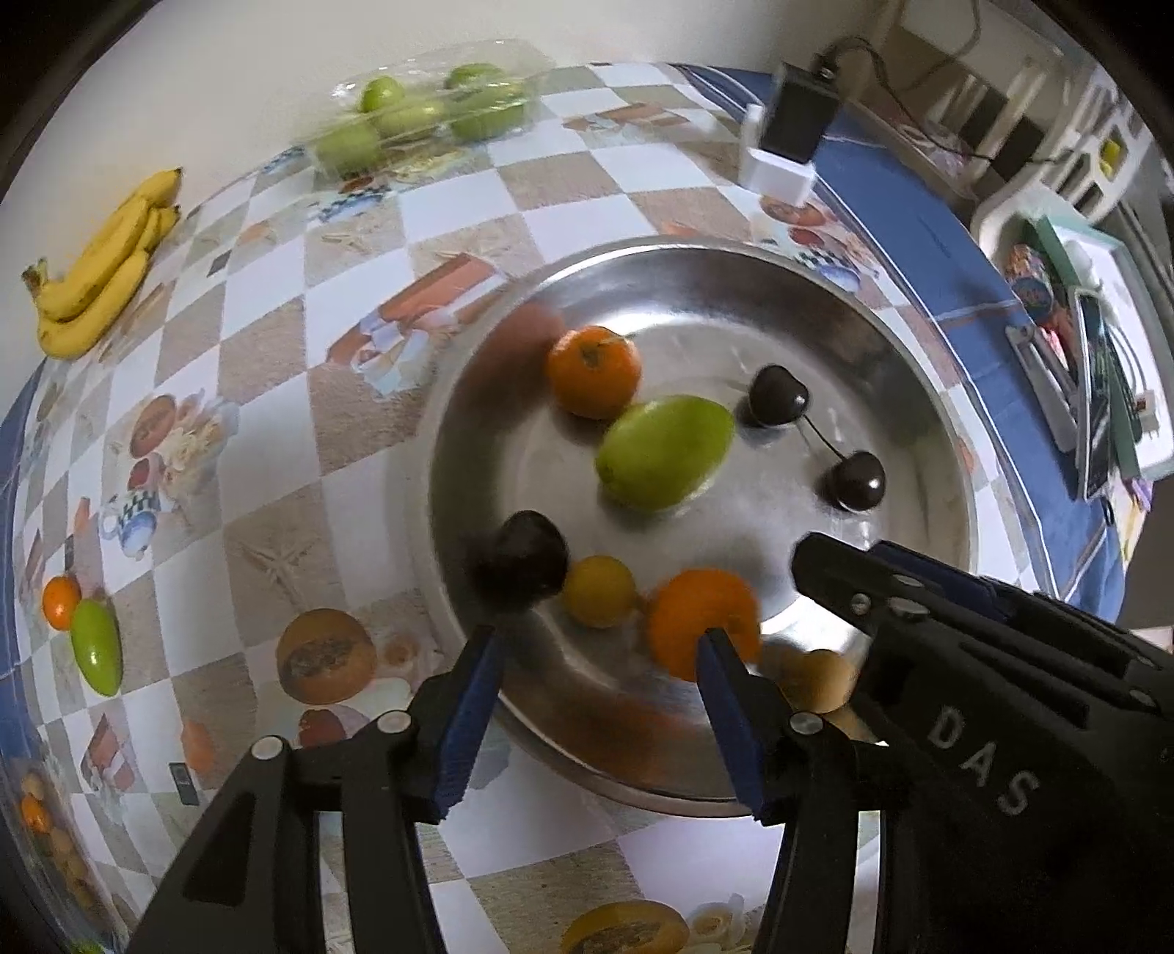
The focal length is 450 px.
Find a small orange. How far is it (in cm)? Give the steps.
Pixel: (593, 365)
Opposite edges: (550, 352), (634, 392)
Apparent size = √((634 - 550)² + (392 - 352)²) = 93 px
Physical size ≈ 3.6 cm
Depth = focal length · physical size / apparent size = 450 · 3.6 / 93 = 17.4 cm
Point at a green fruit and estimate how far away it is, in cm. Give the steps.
Pixel: (658, 455)
Opposite edges: (626, 410), (702, 486)
Apparent size = √((702 - 626)² + (486 - 410)²) = 107 px
Physical size ≈ 3.7 cm
Depth = focal length · physical size / apparent size = 450 · 3.7 / 107 = 15.6 cm
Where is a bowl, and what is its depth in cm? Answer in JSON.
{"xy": [706, 312], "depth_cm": 19.7}
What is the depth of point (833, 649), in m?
0.168
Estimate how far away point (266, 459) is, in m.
0.175
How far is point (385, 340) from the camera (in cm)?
19.2
